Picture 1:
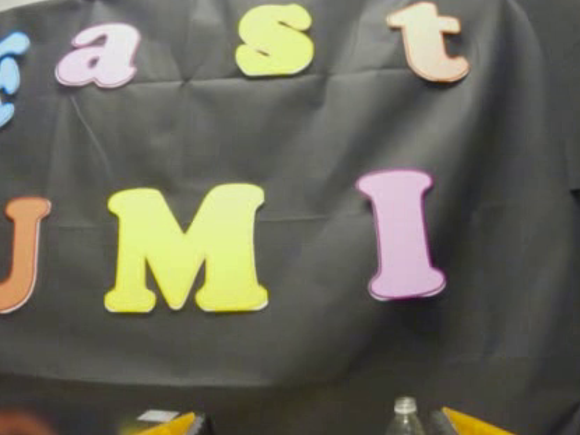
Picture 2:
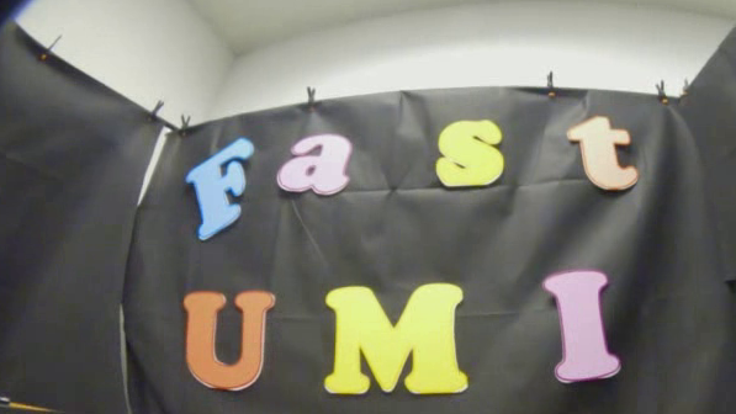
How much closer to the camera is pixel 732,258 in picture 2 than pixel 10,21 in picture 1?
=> 272 mm
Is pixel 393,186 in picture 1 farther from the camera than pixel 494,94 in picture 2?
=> no
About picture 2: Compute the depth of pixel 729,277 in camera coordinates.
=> ~641 mm
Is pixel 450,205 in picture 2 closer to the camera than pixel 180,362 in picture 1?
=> no
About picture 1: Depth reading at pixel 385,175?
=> ~901 mm
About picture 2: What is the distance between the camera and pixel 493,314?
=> ~827 mm
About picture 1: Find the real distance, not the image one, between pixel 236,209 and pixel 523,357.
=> ~702 mm
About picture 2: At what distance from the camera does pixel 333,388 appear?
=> ~843 mm
